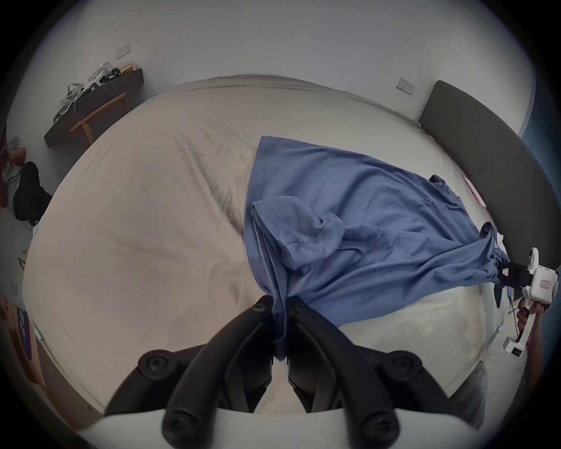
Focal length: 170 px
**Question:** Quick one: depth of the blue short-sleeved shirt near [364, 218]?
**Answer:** 221 millimeters.

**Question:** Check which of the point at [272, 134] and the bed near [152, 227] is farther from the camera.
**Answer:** The point at [272, 134].

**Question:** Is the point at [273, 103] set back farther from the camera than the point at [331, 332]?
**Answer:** Yep.

